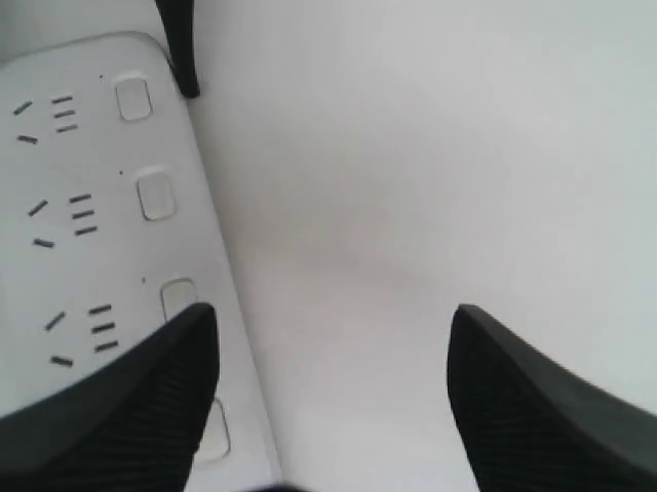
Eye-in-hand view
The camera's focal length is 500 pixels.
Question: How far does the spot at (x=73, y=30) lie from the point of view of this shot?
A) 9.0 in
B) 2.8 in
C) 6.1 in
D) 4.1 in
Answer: A)

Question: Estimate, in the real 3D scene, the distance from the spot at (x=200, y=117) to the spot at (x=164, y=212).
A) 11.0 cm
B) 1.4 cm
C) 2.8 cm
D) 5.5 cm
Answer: D)

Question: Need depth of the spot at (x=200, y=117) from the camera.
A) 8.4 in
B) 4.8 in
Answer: A)

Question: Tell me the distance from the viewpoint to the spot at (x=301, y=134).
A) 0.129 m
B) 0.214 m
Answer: B)

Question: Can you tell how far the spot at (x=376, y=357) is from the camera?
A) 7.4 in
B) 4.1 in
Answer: A)

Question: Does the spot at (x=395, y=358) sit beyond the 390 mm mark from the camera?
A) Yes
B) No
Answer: B)

